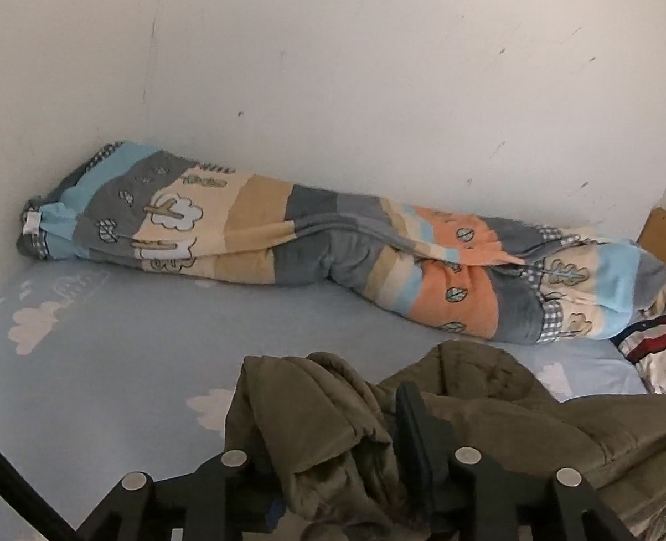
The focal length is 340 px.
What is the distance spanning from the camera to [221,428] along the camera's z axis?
0.367 meters

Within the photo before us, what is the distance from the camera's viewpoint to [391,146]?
97.7 cm

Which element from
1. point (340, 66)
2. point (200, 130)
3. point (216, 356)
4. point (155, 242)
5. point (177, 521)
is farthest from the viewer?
point (200, 130)

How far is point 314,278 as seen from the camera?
660mm

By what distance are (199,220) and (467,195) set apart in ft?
2.645

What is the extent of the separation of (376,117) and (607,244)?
0.735 meters

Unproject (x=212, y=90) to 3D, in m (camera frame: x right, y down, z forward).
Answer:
(-0.379, -0.570, 0.921)

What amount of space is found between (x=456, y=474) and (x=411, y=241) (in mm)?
623

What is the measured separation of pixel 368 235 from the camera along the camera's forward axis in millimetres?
637

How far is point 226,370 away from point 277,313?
0.539 ft

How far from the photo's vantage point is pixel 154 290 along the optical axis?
57.9 centimetres

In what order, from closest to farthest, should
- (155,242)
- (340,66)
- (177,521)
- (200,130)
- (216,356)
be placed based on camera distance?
(177,521), (216,356), (155,242), (340,66), (200,130)

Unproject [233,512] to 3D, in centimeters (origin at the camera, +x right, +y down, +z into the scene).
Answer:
(-2.3, 5.2, 5.9)

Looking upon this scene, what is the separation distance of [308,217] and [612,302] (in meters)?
0.720

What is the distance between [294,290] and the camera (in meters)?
0.664

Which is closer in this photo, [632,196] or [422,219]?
[422,219]

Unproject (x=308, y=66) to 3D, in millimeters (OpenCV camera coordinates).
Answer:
(-77, -604, 878)

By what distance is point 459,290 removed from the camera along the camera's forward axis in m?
0.627

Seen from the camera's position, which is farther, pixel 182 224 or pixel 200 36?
pixel 200 36

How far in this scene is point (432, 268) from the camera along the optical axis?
0.651m

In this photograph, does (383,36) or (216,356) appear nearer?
(216,356)

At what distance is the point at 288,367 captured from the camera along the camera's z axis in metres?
0.108

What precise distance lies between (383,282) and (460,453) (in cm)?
55.5
